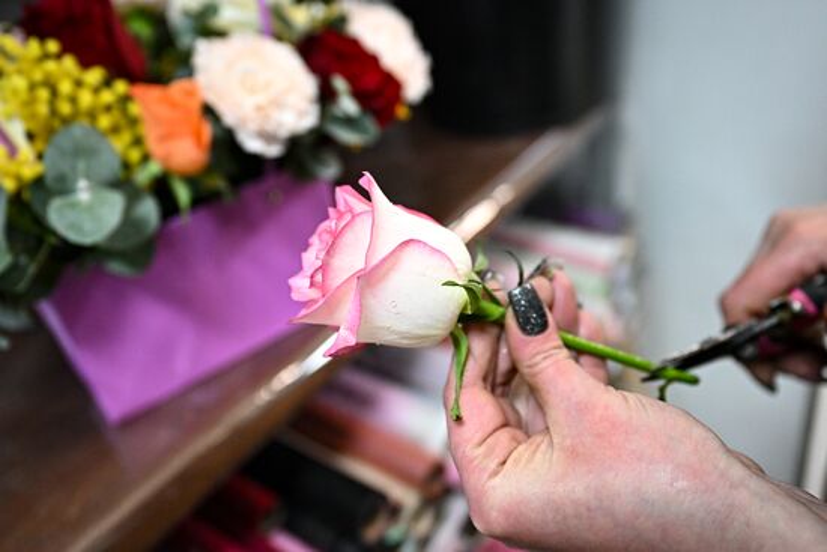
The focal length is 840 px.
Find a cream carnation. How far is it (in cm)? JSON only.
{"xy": [257, 89], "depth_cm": 39.3}
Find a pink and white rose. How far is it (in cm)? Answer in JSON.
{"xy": [381, 274], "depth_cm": 25.2}
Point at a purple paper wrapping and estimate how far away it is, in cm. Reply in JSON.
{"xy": [188, 297], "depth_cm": 44.0}
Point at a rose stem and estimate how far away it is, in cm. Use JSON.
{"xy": [596, 348], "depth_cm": 30.0}
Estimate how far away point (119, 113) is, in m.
0.389
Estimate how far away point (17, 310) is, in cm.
39.5
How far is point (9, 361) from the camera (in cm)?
47.9
